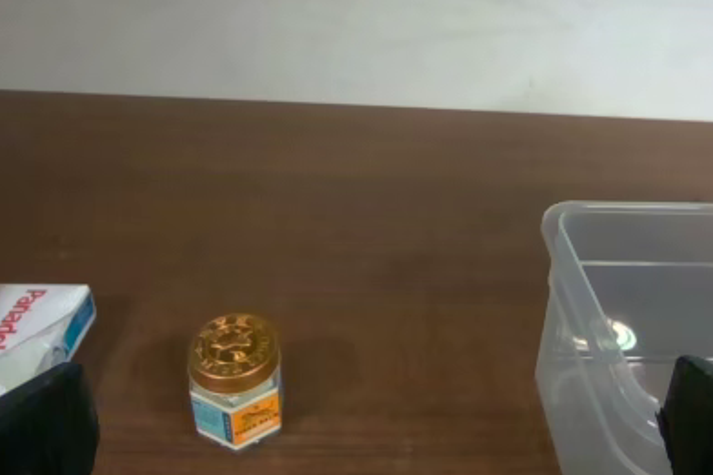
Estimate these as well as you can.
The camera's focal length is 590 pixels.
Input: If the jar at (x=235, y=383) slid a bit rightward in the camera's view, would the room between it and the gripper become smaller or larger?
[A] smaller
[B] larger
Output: A
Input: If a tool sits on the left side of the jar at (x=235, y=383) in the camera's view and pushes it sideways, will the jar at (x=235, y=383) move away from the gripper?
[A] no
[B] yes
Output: A
